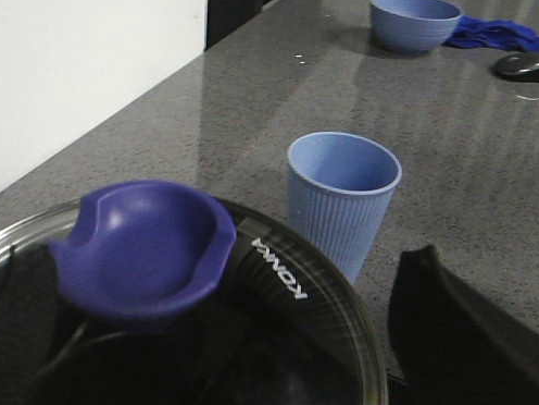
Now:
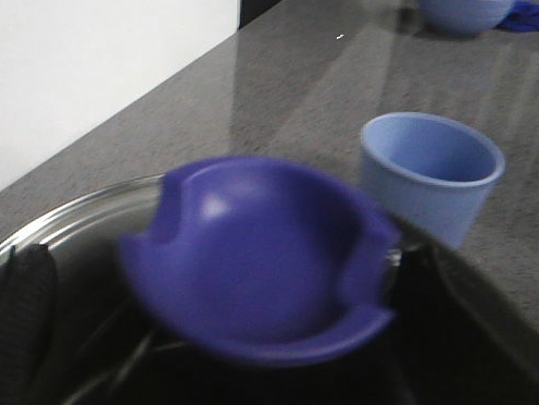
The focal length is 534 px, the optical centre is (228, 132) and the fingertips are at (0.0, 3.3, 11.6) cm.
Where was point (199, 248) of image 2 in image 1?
[103, 249]
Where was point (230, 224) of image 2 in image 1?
[128, 232]
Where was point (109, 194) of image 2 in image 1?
[56, 212]
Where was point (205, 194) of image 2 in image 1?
[111, 210]
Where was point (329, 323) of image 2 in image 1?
[177, 290]
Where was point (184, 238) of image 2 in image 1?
[93, 243]
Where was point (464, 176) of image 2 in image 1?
[369, 186]
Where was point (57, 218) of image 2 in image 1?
[9, 233]
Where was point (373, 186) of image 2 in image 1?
[297, 196]
